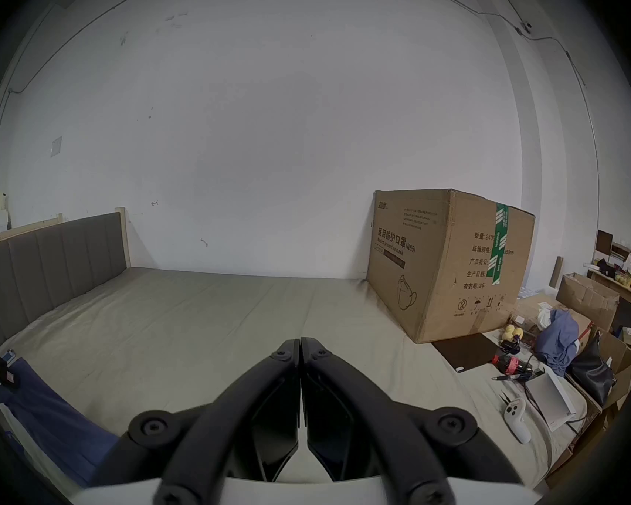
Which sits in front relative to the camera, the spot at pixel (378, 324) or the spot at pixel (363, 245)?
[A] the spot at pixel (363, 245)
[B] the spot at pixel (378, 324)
B
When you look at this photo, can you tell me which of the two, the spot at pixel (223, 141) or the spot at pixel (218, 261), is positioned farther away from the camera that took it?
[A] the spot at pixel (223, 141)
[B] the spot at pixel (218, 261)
B
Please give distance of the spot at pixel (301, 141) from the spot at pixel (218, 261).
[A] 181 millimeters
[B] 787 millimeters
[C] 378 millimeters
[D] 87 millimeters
B
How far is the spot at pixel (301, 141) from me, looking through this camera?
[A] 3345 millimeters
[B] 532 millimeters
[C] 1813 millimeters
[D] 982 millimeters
D
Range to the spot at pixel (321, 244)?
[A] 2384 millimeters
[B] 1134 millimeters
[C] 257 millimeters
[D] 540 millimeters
B
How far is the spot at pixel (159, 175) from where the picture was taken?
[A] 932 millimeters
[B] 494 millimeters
A
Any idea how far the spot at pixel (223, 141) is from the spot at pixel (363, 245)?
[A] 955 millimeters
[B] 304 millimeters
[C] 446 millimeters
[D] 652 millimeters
A
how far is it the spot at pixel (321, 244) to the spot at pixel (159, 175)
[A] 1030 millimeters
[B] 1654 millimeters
A
